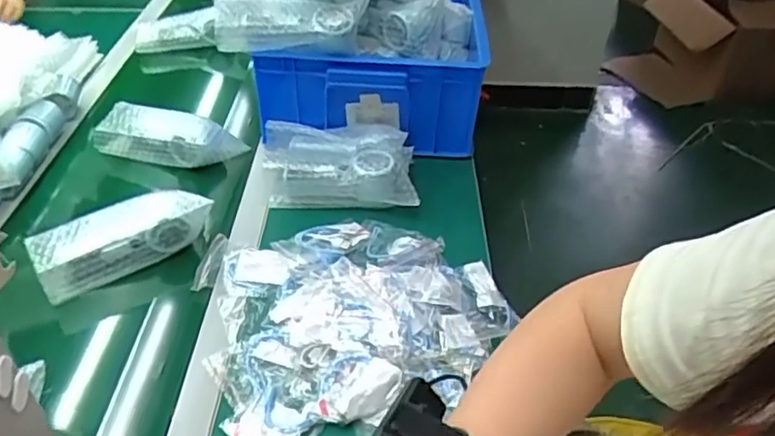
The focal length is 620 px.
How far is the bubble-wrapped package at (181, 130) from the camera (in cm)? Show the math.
Endpoints: (97, 124), (249, 150)
Physical size ≈ 23.6 cm
Size in pixels = sqrt((249 - 97)^2 + (150 - 124)^2) = 154 px
Distance = focal length * physical size / size in pixels = 620 * 23.6 / 154 = 95.0 cm
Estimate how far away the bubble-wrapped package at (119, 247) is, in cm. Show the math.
Endpoints: (36, 273), (214, 202)
Physical size ≈ 23.7 cm
Size in pixels = sqrt((214 - 36)^2 + (273 - 202)^2) = 192 px
Distance = focal length * physical size / size in pixels = 620 * 23.7 / 192 = 76.5 cm
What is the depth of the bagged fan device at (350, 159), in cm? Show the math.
Endpoints: (262, 164), (410, 164)
Physical size ≈ 21.2 cm
Size in pixels = 410 - 262 = 148 px
Distance = focal length * physical size / size in pixels = 620 * 21.2 / 148 = 88.8 cm
